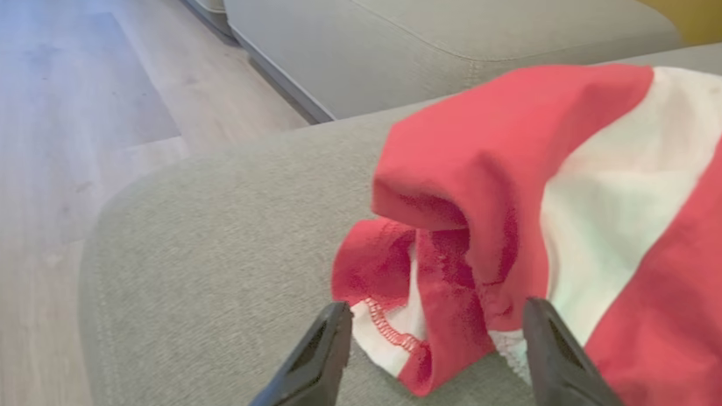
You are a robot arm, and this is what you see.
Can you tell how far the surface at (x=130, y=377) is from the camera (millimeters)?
219 millimeters
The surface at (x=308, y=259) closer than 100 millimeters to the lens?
No
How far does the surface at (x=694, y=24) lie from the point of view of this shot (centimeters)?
79.2 centimeters
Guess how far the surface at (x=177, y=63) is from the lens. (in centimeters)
159.6 centimeters
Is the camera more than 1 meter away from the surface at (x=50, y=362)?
No
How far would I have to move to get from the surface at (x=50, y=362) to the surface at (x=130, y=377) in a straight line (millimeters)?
573 millimeters
